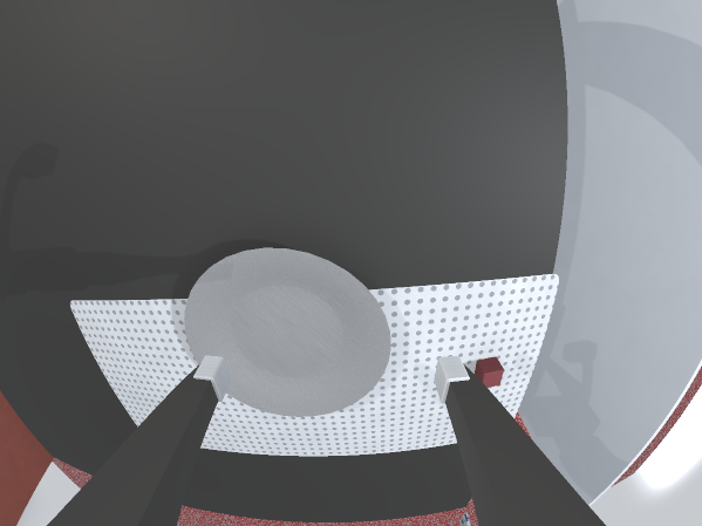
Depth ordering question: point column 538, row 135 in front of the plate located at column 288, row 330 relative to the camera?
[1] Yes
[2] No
1
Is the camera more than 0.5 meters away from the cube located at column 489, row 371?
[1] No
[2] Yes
1
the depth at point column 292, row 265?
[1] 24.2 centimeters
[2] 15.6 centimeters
1
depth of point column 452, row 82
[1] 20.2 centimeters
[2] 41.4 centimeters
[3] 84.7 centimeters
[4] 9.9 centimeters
1
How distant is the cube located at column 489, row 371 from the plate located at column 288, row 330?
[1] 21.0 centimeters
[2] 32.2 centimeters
1
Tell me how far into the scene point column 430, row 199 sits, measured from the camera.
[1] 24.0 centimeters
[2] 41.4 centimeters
1
